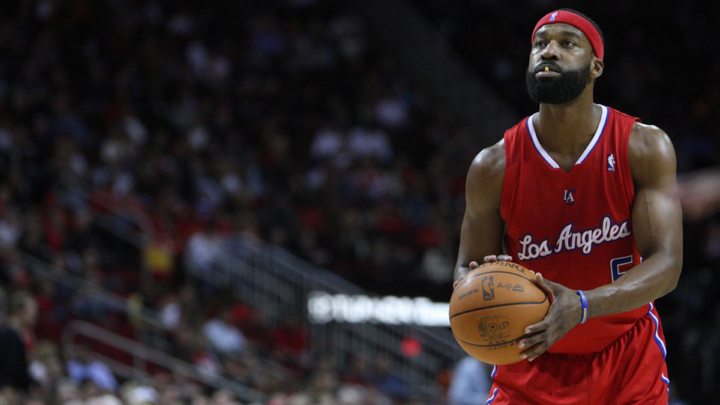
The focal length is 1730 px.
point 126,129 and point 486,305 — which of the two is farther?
point 126,129

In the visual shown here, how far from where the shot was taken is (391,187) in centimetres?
3159

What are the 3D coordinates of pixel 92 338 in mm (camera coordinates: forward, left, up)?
(21547, 3333, -1698)

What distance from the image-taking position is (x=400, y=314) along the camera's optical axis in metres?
26.2

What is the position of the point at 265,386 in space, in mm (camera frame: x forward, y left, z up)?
(22469, 1229, -2387)

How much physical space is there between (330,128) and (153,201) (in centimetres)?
807

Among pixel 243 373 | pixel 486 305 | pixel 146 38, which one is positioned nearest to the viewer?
pixel 486 305

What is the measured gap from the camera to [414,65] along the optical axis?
41687 mm

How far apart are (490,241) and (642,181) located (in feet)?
3.05

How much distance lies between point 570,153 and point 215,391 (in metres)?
13.9

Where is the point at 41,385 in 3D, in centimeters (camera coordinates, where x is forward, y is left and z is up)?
(1820, 336, -193)

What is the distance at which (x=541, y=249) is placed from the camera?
7.95m

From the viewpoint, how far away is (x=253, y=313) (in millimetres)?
25547

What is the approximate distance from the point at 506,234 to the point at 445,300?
1768 cm

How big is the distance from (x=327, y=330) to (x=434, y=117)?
42.4 ft

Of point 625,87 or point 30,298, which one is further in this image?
point 625,87

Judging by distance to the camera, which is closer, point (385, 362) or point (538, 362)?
point (538, 362)

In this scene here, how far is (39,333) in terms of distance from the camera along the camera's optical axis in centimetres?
2116

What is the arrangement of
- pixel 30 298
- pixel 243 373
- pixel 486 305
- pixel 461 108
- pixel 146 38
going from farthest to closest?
pixel 461 108, pixel 146 38, pixel 243 373, pixel 30 298, pixel 486 305

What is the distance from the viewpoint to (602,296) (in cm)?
688

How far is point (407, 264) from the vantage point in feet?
89.0

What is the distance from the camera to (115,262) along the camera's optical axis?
2461cm

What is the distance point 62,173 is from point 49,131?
1900 millimetres
